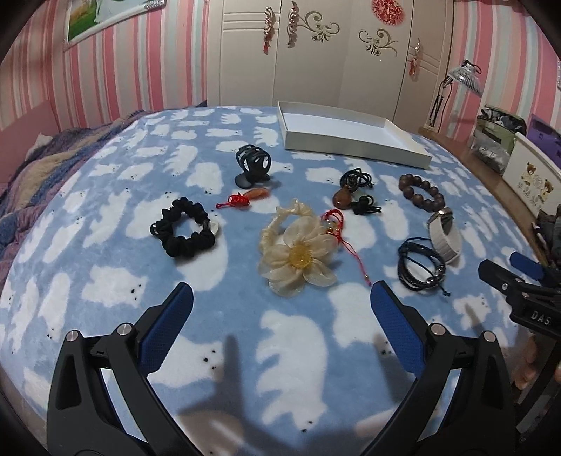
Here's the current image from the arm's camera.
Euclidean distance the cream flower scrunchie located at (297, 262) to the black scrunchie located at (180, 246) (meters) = 0.104
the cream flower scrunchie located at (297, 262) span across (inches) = 2.7
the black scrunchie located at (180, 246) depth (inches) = 7.0
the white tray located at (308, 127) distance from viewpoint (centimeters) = 46.5
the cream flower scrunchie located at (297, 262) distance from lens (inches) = 6.9
